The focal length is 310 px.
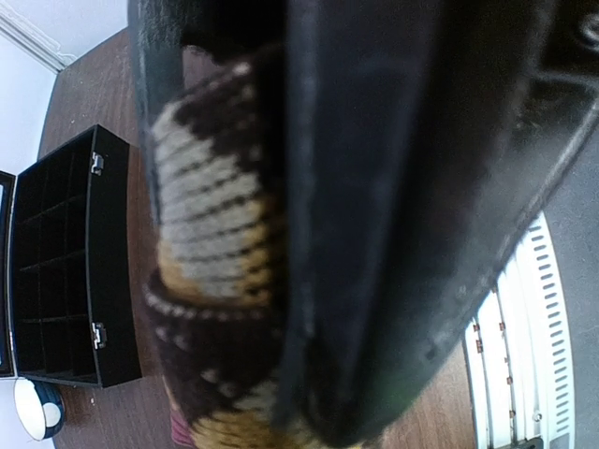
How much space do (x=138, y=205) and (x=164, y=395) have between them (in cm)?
26.3

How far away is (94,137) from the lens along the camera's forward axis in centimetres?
35.4

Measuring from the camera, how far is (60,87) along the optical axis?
545mm

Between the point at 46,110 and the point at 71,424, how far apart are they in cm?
68.8

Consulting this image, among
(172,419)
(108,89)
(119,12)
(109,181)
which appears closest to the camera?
(172,419)

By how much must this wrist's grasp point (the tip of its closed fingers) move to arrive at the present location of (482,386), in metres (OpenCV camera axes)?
(0.185, 0.110, 0.181)

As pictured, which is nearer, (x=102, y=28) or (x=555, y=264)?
(x=555, y=264)

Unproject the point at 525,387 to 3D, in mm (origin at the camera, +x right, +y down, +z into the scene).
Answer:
(238, 168, 259)

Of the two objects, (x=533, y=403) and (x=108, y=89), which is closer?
(x=533, y=403)

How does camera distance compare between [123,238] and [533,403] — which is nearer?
[533,403]

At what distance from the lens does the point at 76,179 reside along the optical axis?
1.278ft

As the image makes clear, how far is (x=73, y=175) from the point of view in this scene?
15.20 inches

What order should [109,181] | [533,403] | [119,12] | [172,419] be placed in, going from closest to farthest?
[533,403]
[172,419]
[109,181]
[119,12]

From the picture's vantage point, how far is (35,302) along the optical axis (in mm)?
360

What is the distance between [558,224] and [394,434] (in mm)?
297

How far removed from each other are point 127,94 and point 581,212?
707 millimetres

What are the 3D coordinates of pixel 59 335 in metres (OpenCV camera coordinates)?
(-0.382, 0.156, 0.365)

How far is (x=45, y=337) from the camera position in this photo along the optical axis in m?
0.346

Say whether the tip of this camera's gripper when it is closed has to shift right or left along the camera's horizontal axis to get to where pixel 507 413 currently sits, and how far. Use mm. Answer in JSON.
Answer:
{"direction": "right", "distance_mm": 219}

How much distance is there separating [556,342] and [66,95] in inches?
37.98

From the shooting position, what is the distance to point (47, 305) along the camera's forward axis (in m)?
0.362

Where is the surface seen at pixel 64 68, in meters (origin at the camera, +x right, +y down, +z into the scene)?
(-0.662, -0.450, 0.599)

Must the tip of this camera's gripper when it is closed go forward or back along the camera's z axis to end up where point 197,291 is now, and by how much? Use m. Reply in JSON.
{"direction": "back", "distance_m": 0.053}

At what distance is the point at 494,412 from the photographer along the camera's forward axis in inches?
10.38

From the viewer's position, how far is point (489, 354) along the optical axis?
0.916ft

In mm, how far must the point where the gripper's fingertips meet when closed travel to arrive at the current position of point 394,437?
269

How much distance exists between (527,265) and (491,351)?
0.100m
